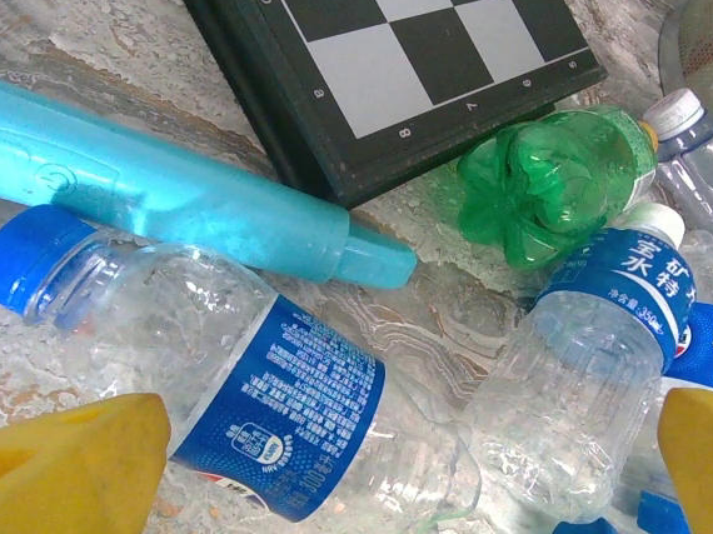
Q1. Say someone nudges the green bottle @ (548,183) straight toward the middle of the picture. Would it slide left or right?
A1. left

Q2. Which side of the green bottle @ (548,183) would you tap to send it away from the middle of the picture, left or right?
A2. left

